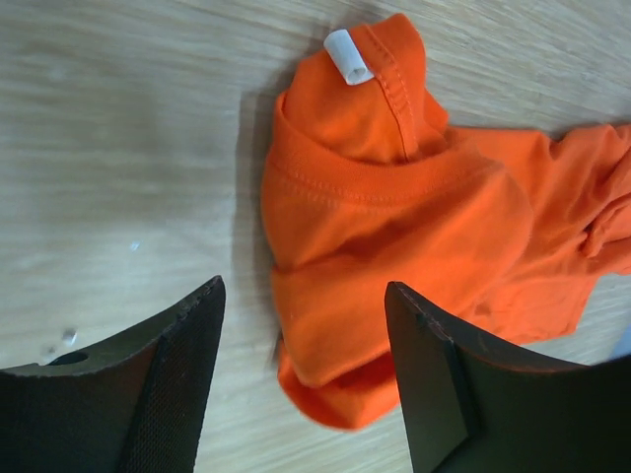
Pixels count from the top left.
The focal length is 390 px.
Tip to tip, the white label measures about 0.9 in.
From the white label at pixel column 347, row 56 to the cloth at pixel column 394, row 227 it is 3.2 in.
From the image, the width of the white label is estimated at 0.4 in.
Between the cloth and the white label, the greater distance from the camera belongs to the cloth.
